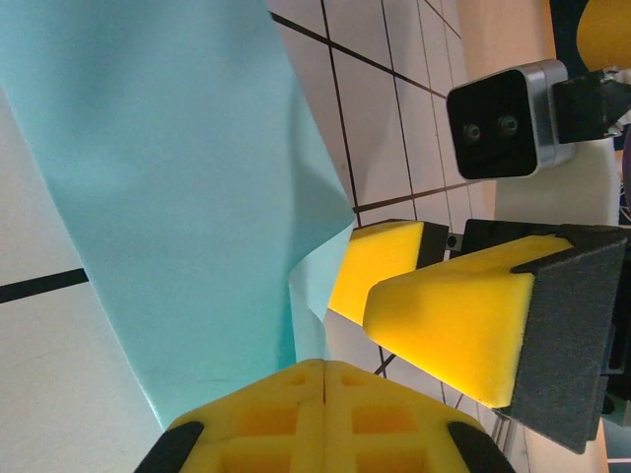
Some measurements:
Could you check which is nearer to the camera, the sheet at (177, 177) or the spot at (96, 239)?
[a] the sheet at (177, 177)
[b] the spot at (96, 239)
b
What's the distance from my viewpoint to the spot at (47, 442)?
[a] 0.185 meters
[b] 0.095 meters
b
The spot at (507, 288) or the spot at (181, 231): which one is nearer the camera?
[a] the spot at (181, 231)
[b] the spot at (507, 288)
b
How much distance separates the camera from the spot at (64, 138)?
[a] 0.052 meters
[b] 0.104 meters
b
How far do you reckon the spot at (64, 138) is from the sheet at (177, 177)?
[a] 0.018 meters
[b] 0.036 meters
b
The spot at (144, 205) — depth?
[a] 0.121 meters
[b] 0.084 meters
a
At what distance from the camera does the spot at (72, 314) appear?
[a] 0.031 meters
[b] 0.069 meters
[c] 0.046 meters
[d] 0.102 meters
d
